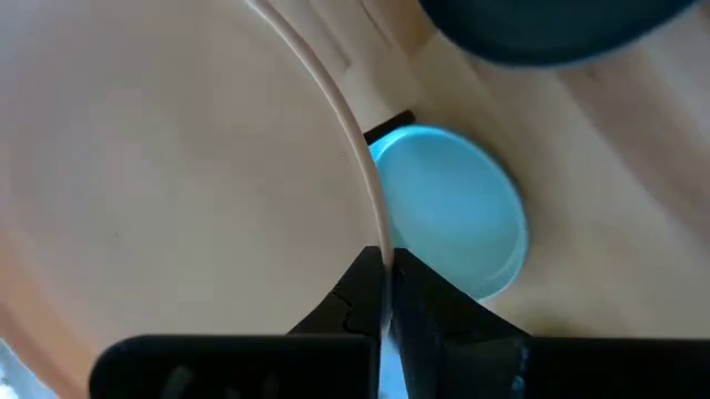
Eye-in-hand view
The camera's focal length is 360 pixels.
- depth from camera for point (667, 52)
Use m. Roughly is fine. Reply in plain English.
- Point (667, 52) appears at a camera distance of 0.21 m.
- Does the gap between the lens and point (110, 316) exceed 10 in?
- No.
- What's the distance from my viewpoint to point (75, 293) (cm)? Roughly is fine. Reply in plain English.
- Point (75, 293) sits 16 cm from the camera.
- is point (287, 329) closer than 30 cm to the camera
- Yes.
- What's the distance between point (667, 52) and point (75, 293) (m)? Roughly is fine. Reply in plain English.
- The distance of point (667, 52) from point (75, 293) is about 0.34 m.
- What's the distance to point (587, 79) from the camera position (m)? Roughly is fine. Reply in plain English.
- The range from the camera to point (587, 79) is 0.24 m.
